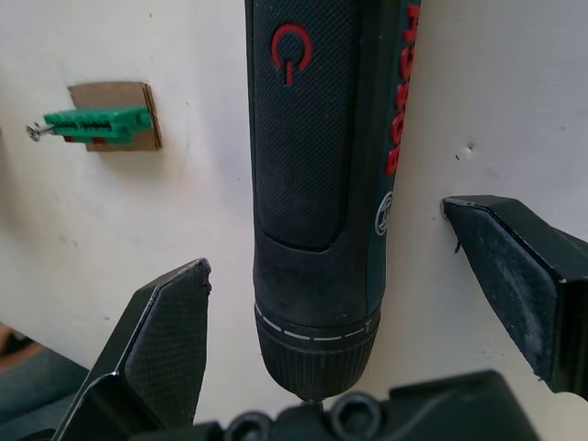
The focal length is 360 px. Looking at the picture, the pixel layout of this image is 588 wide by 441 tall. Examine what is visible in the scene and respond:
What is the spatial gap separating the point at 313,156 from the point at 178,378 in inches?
2.26

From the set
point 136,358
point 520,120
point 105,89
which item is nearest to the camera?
point 136,358

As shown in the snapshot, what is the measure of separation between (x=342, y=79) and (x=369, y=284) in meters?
0.051

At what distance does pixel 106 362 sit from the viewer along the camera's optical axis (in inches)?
2.52

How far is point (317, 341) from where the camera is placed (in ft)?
0.326

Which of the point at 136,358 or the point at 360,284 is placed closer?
the point at 136,358

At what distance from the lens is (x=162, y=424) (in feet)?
0.221

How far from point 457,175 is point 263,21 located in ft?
0.218

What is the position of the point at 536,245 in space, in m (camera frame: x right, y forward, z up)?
(0.045, 0.067, -0.005)

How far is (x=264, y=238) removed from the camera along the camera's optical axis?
3.61 inches

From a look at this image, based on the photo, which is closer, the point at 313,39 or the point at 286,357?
the point at 313,39

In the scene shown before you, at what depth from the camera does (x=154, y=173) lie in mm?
145

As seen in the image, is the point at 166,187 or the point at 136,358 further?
the point at 166,187

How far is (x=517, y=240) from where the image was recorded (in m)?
0.071

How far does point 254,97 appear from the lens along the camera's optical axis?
8.3cm

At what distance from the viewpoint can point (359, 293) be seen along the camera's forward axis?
93 millimetres

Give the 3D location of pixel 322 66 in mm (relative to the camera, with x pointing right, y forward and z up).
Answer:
(5, 70, 30)

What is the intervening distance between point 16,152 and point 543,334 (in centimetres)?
22.2

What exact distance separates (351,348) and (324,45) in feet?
0.256

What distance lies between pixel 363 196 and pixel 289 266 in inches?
1.00

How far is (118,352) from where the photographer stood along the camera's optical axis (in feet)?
0.216

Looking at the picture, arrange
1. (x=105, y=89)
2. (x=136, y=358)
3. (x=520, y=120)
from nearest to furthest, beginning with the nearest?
(x=136, y=358), (x=520, y=120), (x=105, y=89)

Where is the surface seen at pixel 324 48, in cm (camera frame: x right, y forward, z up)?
(0.6, 6.8, 3.2)
